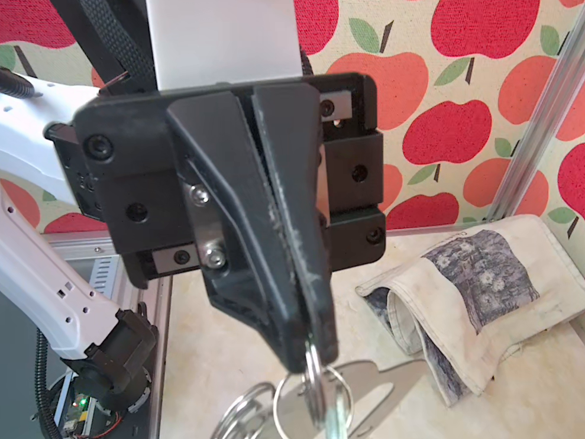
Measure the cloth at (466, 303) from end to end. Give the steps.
Actual size ≈ 34.8 cm
Edge pixels: (404, 351), (554, 236)
Size in the image = sqrt((554 - 404)^2 + (351 - 236)^2) = 189 px
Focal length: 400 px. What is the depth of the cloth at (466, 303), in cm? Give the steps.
Distance = focal length * actual size / size in the image = 400 * 34.8 / 189 = 73.7 cm
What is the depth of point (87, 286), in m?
0.441
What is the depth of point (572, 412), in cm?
61.8
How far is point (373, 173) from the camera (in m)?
0.150
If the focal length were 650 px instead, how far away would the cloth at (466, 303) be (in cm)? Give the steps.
Distance = focal length * actual size / size in the image = 650 * 34.8 / 189 = 119.7 cm
